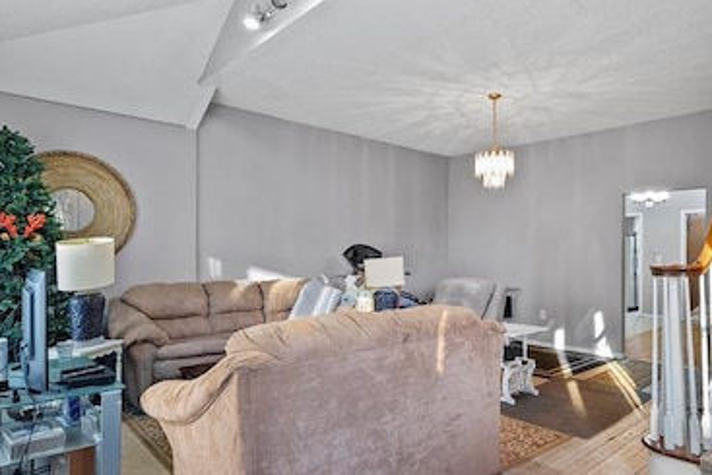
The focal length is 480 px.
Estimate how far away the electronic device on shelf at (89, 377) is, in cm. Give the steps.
Edge pixels: (57, 381), (114, 374)
Actual size ≈ 28.7 cm
Size in pixels = sqrt((114 - 57)^2 + (381 - 374)^2) = 57 px
Depth = focal length * actual size / size in pixels = 480 * 28.7 / 57 = 241.7 cm
